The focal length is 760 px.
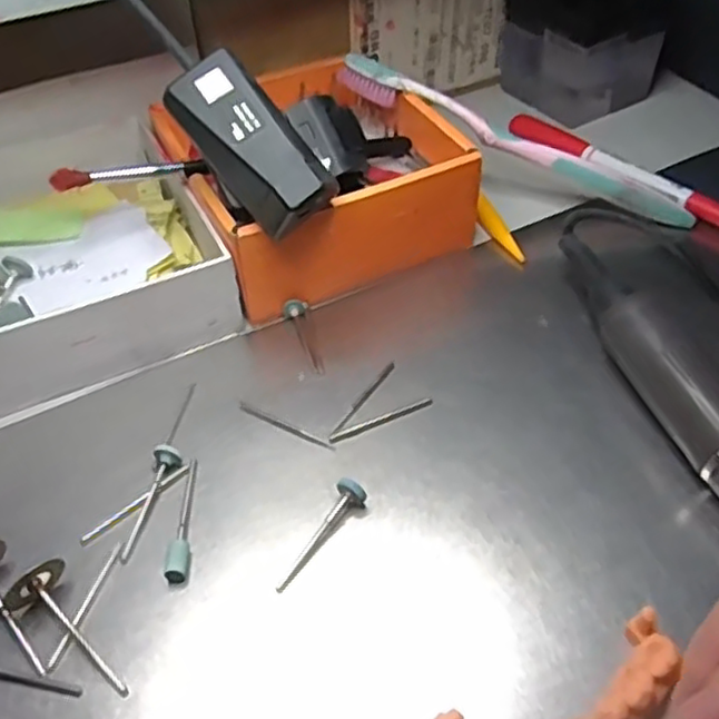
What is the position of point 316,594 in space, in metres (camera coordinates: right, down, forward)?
(-0.014, 0.075, 0.243)

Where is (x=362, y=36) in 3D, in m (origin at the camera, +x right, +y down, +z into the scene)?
(0.002, -0.175, 0.412)

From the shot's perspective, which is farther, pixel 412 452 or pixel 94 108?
pixel 94 108

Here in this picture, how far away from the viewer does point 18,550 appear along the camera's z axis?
0.849 ft

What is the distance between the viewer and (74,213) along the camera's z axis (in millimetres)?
355

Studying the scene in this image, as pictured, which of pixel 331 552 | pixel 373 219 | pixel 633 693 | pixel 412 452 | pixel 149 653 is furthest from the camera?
pixel 373 219

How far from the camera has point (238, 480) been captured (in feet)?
0.90

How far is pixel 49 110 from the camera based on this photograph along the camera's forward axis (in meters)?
0.38

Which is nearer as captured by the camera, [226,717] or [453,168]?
[226,717]

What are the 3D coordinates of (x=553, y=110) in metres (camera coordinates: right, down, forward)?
(0.116, -0.148, 0.453)

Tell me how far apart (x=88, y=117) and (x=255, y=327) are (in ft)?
0.48

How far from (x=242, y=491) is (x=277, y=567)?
1.30 inches

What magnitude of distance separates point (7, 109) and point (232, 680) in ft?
0.96

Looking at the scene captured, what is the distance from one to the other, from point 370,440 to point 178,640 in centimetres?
9.6

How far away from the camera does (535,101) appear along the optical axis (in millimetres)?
465

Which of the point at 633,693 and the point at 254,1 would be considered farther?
the point at 254,1

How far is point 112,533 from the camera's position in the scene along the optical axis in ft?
0.85

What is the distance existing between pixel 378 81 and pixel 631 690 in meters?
0.28

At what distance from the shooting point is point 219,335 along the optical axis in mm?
326

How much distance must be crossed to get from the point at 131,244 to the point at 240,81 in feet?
0.32

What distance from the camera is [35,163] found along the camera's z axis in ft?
1.24

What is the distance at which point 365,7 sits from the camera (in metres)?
0.40

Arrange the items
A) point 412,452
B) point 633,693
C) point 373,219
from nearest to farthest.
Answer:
point 633,693, point 412,452, point 373,219
